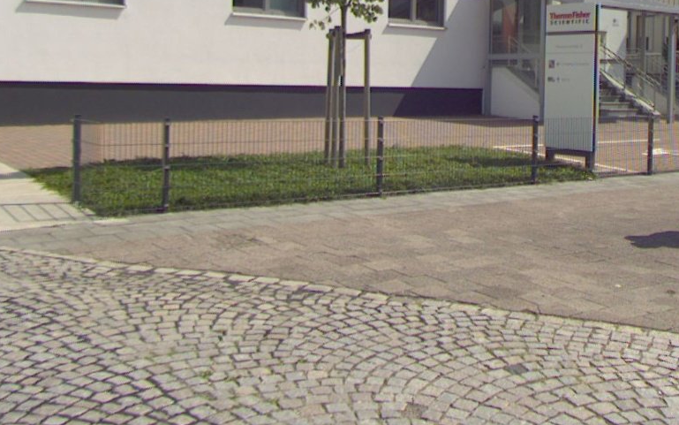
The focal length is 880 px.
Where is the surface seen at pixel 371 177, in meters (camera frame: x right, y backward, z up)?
(0.40, -10.74, 0.41)

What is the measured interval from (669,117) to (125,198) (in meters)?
17.8

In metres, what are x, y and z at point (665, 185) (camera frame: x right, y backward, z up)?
(4.37, -11.40, 0.33)

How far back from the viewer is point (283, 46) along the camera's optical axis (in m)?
20.1

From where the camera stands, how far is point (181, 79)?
18.9m

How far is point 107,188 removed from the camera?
31.1 feet

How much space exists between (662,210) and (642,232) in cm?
138

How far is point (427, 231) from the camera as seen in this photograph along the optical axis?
8069 millimetres

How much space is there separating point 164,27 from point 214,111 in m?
2.04

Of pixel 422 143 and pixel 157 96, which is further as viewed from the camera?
pixel 157 96

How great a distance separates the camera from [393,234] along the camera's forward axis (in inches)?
307

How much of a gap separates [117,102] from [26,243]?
11.2m

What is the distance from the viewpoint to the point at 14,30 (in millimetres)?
17053

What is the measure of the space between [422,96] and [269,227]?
1487 centimetres

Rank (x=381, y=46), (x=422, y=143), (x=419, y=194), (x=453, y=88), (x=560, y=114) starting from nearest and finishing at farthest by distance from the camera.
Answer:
(x=419, y=194) → (x=560, y=114) → (x=422, y=143) → (x=381, y=46) → (x=453, y=88)

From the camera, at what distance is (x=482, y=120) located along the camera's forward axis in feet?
68.3

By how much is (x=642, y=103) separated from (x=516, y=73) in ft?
12.7

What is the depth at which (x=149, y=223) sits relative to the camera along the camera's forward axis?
827 cm

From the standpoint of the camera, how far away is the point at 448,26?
22.5 m

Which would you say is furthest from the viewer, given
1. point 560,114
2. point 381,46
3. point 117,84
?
point 381,46

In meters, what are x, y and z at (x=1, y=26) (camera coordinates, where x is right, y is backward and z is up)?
(-6.27, -16.91, 3.38)

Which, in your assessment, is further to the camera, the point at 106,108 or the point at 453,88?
the point at 453,88

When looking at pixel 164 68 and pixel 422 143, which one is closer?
pixel 422 143
